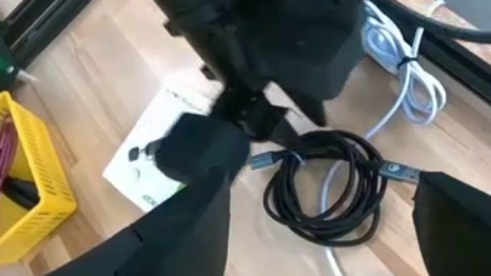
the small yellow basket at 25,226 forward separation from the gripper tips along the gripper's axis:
10.2 in
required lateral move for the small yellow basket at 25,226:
left
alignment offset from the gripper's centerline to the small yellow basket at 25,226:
left 9.8 in / down 7.7 in
